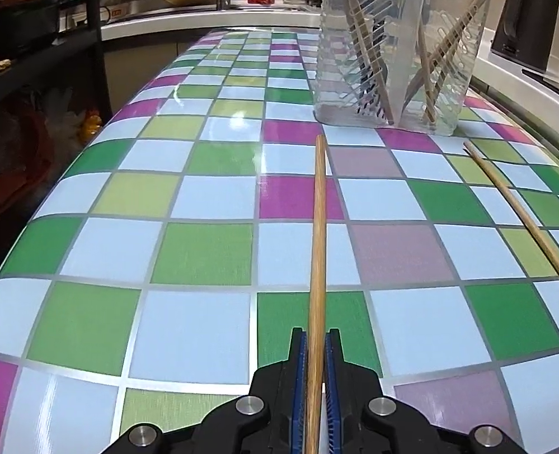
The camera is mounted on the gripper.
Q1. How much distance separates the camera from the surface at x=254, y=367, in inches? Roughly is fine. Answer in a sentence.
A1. Measured from the camera, the surface at x=254, y=367 is 5 inches away.

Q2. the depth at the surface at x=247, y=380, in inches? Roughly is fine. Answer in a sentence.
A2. The z-distance from the camera to the surface at x=247, y=380 is 5 inches.

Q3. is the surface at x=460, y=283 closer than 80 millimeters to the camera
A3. No

